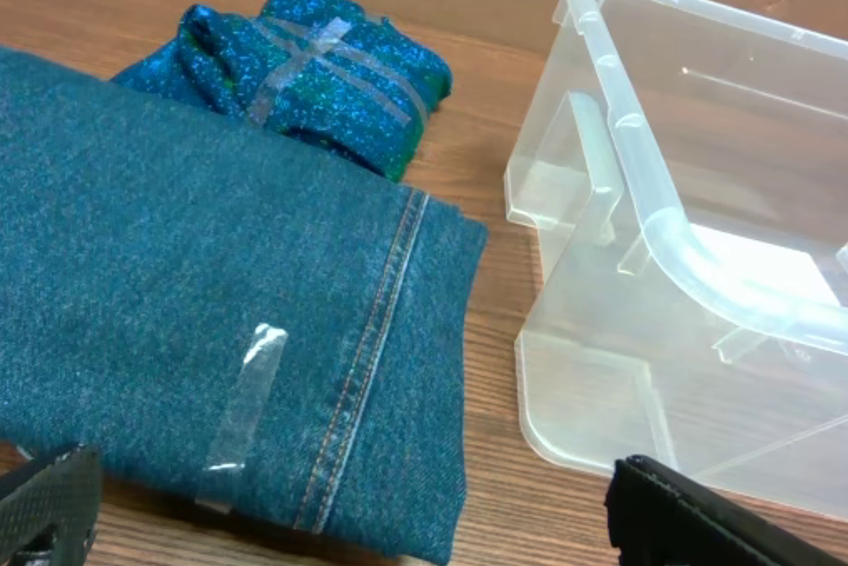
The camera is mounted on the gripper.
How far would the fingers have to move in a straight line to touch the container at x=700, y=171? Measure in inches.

roughly 16.0 in

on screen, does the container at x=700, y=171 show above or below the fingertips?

above

